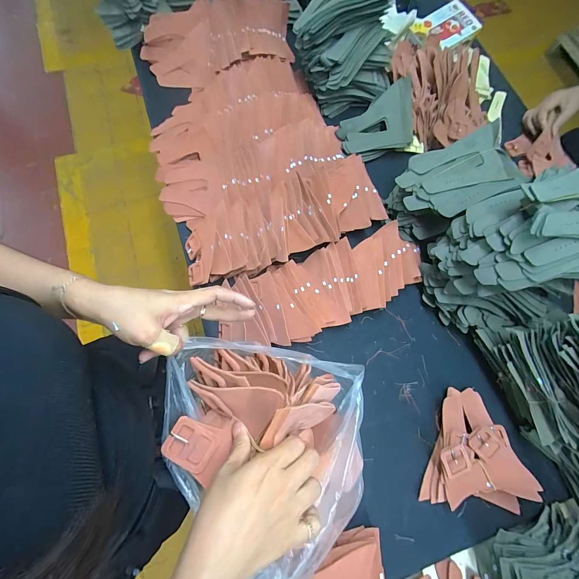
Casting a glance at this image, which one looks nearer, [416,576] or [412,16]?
[416,576]

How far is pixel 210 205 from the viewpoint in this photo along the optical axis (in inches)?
25.10

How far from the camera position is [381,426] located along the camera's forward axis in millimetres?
548

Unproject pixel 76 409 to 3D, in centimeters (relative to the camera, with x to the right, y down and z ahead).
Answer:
(-15.9, 9.0, 21.6)

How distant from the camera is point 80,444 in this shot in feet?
0.676

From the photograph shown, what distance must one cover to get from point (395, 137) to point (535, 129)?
1.160 ft

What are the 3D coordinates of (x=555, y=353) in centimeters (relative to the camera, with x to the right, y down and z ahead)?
(39.6, 9.5, 42.9)

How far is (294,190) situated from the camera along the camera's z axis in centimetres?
59.1

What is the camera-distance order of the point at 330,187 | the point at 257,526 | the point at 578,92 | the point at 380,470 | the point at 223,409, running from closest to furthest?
1. the point at 257,526
2. the point at 223,409
3. the point at 380,470
4. the point at 330,187
5. the point at 578,92

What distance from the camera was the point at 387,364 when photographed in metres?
0.581

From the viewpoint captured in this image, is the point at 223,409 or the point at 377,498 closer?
the point at 223,409

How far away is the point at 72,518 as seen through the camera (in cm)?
17.1

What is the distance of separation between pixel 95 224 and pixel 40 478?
181.9 centimetres

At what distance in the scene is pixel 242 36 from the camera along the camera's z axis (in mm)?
760

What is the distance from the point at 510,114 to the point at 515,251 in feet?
2.144

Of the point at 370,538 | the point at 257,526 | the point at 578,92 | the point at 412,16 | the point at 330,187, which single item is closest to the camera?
the point at 257,526

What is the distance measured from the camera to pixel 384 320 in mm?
608

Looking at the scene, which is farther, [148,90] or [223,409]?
[148,90]

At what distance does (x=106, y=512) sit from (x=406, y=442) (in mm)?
505

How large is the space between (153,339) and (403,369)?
0.484 metres

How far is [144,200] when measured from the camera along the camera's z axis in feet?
5.325

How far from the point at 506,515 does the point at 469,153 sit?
64.8cm

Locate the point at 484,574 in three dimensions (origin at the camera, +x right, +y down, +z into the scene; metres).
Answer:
(0.339, 0.493, 0.500)
